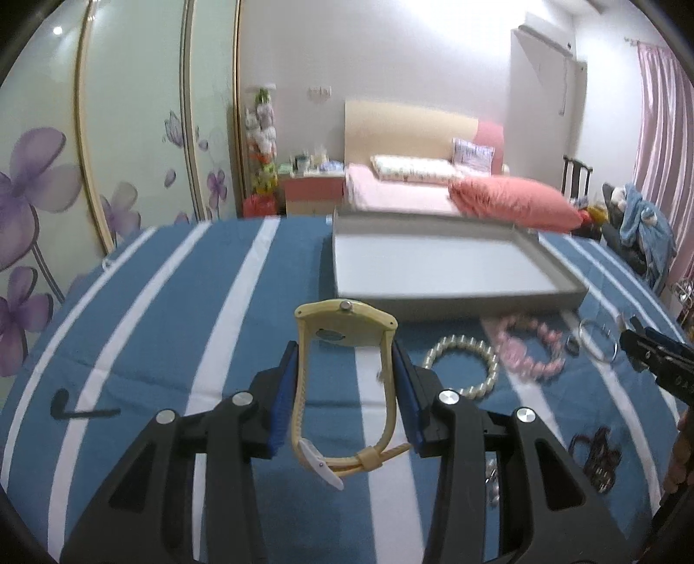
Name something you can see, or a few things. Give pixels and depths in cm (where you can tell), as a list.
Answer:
- pink bead bracelet (531, 347)
- pale yellow wristwatch (344, 323): 11.9 cm
- shallow grey tray (451, 299): 22.6 cm

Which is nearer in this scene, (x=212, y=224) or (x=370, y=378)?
(x=370, y=378)

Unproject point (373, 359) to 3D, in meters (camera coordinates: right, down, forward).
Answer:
(0.022, 0.062, 0.210)

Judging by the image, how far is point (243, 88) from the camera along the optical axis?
5.308 feet

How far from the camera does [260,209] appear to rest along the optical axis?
180.9 centimetres

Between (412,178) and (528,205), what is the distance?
860 mm

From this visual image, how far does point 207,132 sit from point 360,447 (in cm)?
179.3

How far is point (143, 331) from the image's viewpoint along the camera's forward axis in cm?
21.6

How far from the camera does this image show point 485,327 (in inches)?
9.38

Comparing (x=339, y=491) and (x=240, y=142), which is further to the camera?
(x=240, y=142)

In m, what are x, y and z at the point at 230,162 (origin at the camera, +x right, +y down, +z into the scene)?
(-0.891, -0.928, 1.770)

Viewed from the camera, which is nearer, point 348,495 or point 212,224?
point 348,495

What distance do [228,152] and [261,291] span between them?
74.75 inches

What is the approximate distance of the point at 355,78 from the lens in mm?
1669

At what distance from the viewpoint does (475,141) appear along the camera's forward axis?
75.25 inches

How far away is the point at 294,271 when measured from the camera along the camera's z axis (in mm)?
311

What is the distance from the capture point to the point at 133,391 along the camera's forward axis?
158 millimetres

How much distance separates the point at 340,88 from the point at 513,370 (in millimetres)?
2232
